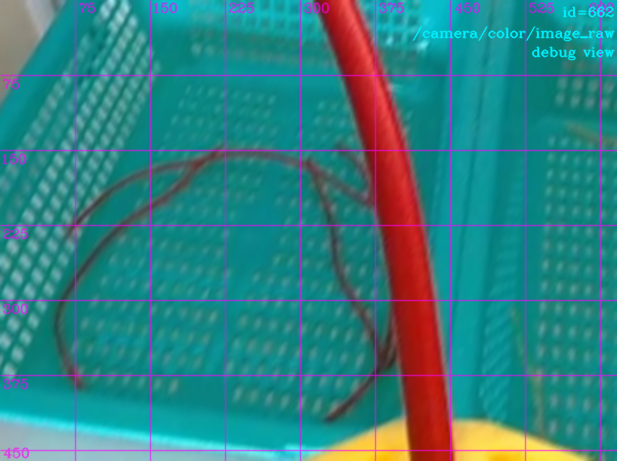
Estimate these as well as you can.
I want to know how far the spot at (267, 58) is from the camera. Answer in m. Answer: approx. 0.661 m
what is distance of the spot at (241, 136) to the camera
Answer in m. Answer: approx. 0.633 m
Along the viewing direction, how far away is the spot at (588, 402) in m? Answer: approx. 0.496 m
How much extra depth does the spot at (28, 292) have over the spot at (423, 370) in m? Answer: approx. 0.460 m
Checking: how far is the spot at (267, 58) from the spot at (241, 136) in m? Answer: approx. 0.068 m
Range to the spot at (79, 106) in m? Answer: approx. 0.573 m
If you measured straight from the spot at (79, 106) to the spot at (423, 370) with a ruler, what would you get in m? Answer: approx. 0.529 m
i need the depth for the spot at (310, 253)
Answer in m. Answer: approx. 0.570 m
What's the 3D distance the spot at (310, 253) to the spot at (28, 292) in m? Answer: approx. 0.162 m
